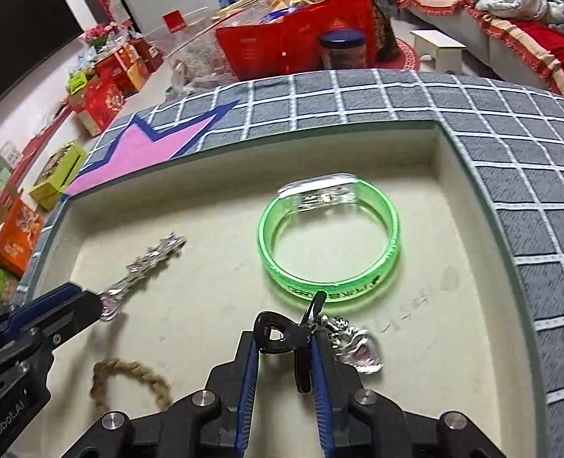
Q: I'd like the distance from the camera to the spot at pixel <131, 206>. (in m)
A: The spot at pixel <131, 206> sits about 0.21 metres away.
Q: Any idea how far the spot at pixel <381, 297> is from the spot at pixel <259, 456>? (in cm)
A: 10 centimetres
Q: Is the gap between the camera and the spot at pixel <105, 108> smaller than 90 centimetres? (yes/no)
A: No.
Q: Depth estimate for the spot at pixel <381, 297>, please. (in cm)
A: It's roughly 14 centimetres from the lens.
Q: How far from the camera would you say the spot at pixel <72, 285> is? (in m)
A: Looks like 0.15 metres.
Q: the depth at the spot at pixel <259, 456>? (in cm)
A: Approximately 10 centimetres.
